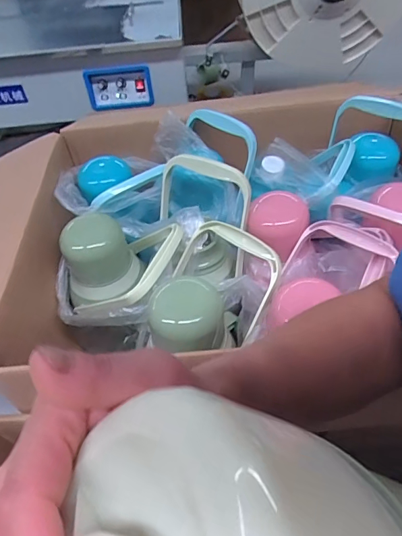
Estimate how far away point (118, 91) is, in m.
1.093
